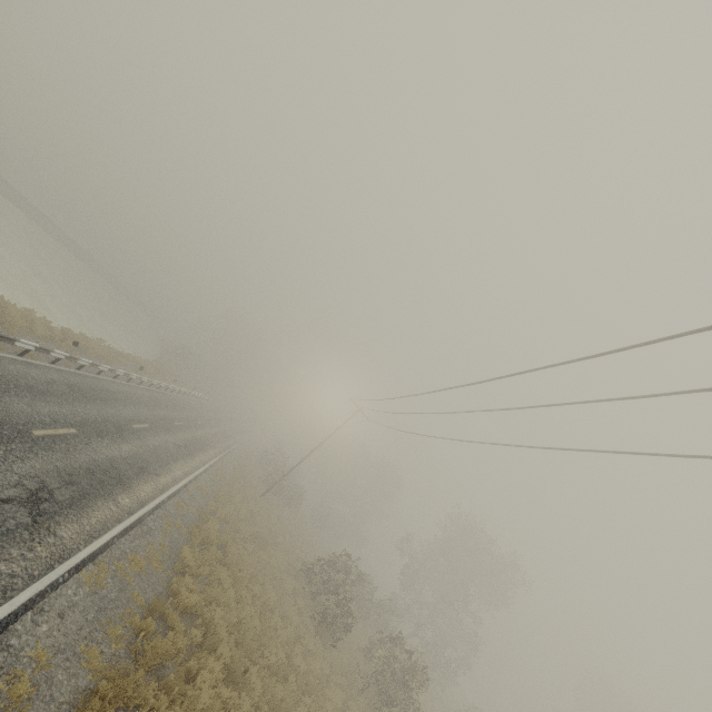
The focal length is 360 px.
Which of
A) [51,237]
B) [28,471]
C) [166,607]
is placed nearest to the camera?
[28,471]

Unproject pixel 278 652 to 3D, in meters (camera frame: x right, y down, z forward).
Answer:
(-2.81, 10.76, 12.92)

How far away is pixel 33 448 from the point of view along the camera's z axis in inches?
380

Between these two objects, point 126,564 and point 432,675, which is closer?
point 126,564

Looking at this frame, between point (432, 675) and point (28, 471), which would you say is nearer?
point (28, 471)

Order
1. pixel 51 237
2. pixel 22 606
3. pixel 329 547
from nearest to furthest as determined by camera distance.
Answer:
pixel 22 606 → pixel 329 547 → pixel 51 237

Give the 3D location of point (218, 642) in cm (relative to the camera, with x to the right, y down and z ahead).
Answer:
(-396, 826, 1027)

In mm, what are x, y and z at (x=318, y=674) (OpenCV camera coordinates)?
(-1508, 12898, 14406)

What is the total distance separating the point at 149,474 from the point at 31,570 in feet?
27.1

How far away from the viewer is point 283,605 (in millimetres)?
16484

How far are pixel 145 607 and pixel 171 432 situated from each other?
14.7m

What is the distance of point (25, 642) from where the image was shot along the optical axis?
607cm

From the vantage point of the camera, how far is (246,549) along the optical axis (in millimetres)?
18531

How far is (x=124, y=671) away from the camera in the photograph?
286 inches

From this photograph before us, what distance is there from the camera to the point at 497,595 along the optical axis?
108 ft

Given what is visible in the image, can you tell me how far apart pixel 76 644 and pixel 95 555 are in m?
2.43

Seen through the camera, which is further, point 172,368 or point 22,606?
point 172,368

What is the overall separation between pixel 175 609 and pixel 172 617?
869mm

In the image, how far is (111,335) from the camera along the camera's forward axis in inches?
1303
